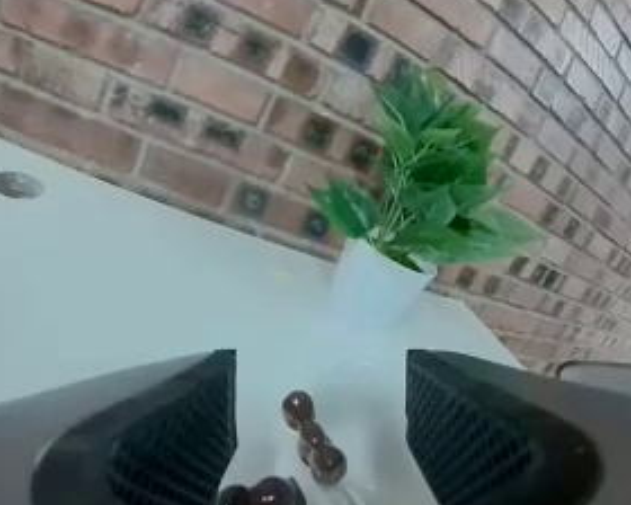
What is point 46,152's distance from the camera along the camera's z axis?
345 mm

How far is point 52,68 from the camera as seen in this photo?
0.300 metres

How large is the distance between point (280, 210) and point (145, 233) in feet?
0.590

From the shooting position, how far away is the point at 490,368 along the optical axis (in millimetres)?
76

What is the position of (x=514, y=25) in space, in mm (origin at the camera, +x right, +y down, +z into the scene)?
(302, -327, 394)

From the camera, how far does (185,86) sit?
351 millimetres

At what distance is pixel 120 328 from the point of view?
237mm

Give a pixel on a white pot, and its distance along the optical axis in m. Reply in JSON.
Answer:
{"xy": [377, 287], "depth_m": 0.347}

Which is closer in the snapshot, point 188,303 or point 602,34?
point 188,303

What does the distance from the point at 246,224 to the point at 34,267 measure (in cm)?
26.7

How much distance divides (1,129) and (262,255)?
374 millimetres

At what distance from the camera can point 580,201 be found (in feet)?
1.970

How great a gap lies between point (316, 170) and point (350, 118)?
82mm

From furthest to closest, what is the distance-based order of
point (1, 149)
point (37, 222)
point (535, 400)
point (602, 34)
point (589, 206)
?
point (589, 206), point (602, 34), point (1, 149), point (37, 222), point (535, 400)

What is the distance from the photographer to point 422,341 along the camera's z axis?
43.7 centimetres

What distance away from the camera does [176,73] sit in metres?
0.340

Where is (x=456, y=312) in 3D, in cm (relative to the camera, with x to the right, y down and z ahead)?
(24.5, 10.9, 57.8)

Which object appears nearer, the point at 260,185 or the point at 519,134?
the point at 260,185
